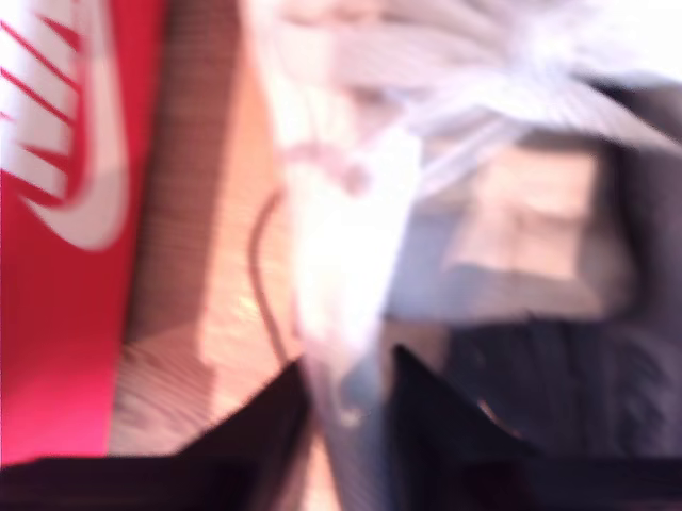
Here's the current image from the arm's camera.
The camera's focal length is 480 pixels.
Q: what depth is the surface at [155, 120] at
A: around 17.7cm
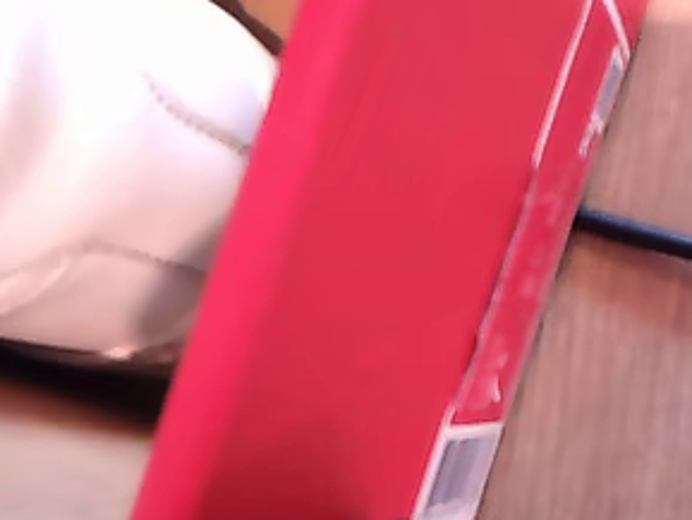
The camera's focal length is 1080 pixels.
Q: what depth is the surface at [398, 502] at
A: around 13.9cm
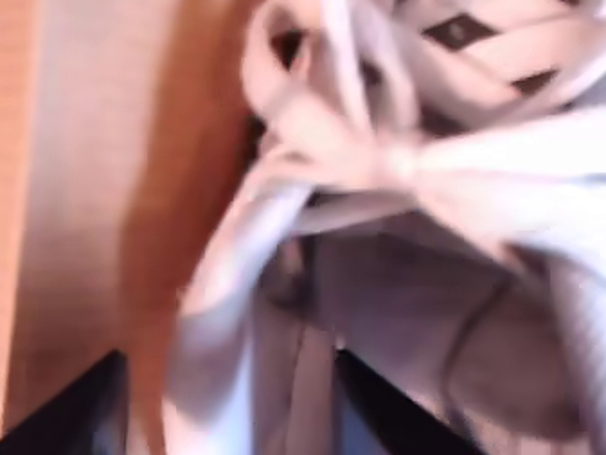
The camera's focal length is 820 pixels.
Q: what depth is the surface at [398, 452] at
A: around 10.0cm
